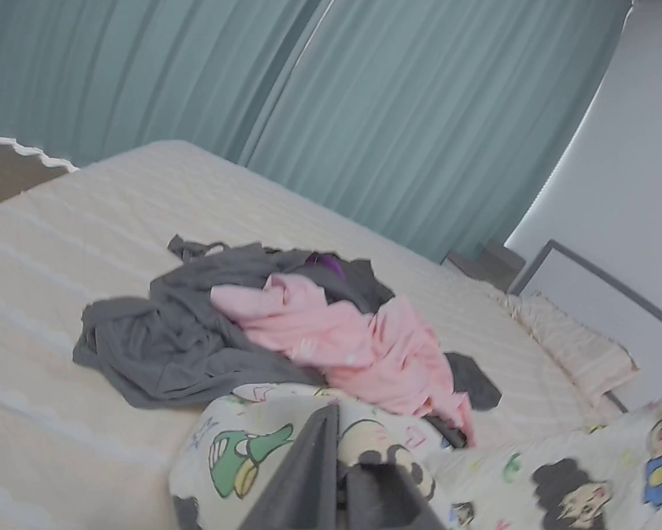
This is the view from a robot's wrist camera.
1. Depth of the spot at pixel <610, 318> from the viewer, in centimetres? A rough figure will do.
about 109 centimeters
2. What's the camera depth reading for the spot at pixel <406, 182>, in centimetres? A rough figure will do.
about 155 centimeters
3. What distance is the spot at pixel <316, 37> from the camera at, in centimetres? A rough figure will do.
about 112 centimeters
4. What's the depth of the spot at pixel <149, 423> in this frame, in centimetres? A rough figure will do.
about 22 centimeters
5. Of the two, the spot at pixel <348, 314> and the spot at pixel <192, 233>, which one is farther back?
the spot at pixel <192, 233>
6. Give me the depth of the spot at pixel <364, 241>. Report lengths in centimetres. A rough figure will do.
about 109 centimeters
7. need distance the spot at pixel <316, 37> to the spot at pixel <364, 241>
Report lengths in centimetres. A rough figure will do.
about 94 centimeters
